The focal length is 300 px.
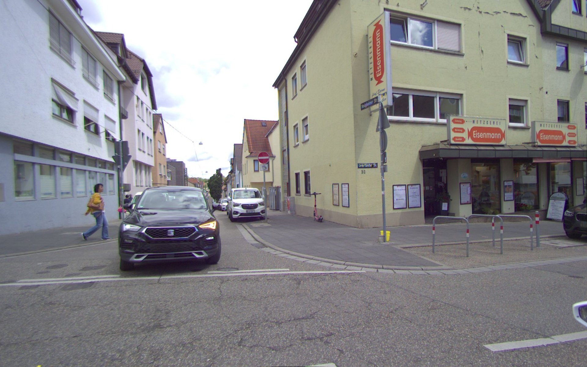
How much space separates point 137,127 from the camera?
1087 inches

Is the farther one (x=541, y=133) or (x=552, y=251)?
(x=541, y=133)

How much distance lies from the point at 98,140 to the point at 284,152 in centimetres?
1129

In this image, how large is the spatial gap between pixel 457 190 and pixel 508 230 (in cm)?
270

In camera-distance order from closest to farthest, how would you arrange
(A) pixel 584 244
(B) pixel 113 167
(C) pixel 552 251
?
1. (C) pixel 552 251
2. (A) pixel 584 244
3. (B) pixel 113 167

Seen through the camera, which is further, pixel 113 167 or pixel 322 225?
pixel 113 167

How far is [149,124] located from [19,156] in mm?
23281

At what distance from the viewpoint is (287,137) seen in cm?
1967

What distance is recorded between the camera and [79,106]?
1492 cm

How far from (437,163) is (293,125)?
339 inches

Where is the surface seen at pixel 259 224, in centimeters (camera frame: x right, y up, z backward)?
(-144, -150, -1201)

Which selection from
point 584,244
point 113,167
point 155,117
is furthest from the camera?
point 155,117

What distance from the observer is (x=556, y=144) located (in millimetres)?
13567

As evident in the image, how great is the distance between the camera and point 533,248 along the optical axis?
789 centimetres

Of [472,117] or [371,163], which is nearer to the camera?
[371,163]

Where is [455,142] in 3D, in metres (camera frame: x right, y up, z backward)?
(5.97, 1.55, -11.28)

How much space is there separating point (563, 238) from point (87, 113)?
2126cm

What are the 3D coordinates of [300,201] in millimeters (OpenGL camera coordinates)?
(257, -870, -17350)

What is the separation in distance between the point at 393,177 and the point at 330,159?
2788mm

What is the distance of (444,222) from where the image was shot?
11587 millimetres

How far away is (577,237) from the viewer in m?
9.60

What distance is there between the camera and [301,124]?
16.8 metres

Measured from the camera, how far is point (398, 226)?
10488 millimetres
